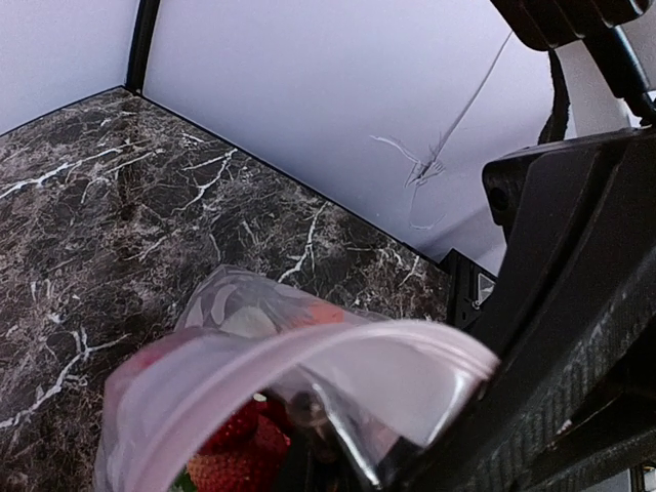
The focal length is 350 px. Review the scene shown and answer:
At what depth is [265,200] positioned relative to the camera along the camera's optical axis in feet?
1.617

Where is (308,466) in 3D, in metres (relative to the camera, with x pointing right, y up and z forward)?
(-0.002, -0.047, 0.065)

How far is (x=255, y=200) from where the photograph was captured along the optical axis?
484 mm

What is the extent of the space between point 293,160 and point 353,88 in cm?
17.1

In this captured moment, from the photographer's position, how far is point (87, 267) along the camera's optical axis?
0.310m

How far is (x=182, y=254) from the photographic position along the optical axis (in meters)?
0.373

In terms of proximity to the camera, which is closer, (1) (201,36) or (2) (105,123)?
(2) (105,123)

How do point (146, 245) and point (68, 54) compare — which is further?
point (68, 54)

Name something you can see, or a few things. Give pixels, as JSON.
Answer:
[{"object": "pinkish zipper", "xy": [306, 354]}]

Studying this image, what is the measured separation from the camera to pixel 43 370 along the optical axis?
0.224m

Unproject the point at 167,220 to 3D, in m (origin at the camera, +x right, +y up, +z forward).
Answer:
(-0.182, 0.031, 0.396)

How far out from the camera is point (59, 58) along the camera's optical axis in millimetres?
417

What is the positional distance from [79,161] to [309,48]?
38.3 cm

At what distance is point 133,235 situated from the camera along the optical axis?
361 mm

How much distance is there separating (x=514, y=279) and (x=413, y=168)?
0.530m

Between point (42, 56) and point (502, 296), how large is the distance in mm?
655

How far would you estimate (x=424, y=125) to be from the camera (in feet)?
1.654

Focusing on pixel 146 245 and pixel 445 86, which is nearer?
pixel 146 245
